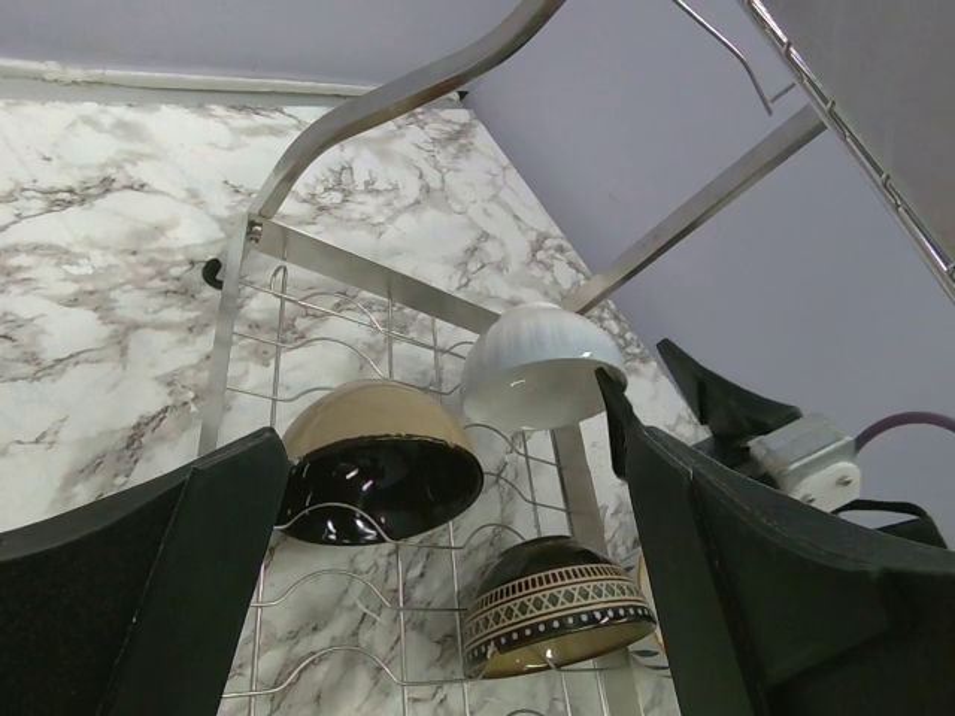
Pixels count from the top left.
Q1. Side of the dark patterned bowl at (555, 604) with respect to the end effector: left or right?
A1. Right

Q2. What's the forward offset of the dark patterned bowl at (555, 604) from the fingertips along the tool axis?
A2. 1.4 cm

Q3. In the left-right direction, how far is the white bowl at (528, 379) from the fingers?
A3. Right: 4.0 cm

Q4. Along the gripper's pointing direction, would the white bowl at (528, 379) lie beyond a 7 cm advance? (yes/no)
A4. Yes

